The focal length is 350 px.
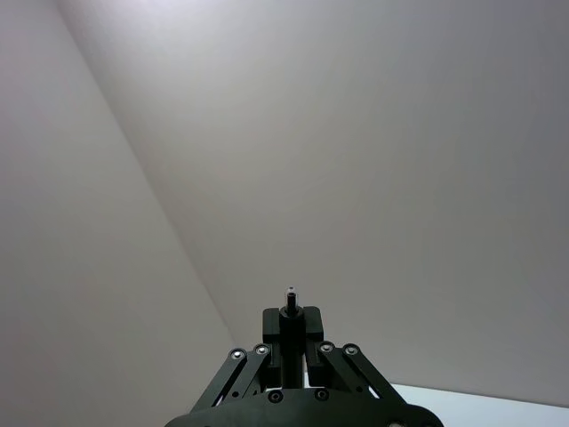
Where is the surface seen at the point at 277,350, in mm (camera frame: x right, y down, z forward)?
(-2, 60, 155)

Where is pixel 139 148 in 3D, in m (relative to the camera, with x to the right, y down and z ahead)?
(-0.377, -0.173, 0.918)

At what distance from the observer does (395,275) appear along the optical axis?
1.739 feet

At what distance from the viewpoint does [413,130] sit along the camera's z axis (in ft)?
1.40

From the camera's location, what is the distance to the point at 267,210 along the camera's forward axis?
0.67 meters

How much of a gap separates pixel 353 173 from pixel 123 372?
72.7 cm

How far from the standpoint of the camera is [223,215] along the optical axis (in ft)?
2.55

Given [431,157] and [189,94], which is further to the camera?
[189,94]

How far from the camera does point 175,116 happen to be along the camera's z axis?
0.75 m

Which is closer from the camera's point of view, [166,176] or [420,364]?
[420,364]

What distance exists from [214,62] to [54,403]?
761mm

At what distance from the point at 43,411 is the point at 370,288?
70.8 centimetres

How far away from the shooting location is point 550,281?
39.0 centimetres

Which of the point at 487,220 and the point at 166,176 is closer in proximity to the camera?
the point at 487,220

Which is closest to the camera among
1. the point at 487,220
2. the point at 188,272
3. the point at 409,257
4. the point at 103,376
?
the point at 487,220

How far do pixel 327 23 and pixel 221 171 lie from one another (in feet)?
1.19

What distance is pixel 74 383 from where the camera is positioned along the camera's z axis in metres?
0.76

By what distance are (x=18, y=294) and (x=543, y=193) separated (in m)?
0.92

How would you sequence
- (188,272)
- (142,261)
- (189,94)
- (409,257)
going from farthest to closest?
(188,272) → (142,261) → (189,94) → (409,257)

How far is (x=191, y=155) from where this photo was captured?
768 millimetres

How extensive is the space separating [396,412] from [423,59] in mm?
386

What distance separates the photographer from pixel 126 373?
0.83 m

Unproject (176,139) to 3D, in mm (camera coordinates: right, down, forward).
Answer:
(-238, -167, 784)
